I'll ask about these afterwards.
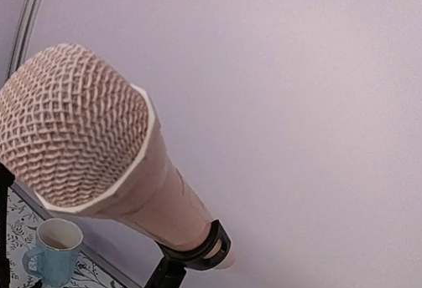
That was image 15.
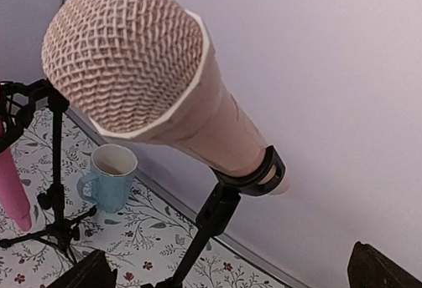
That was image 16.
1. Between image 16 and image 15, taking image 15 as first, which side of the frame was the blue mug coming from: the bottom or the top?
the bottom
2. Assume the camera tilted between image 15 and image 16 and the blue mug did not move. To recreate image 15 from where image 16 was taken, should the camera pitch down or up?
up
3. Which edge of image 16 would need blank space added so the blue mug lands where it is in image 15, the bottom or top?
top
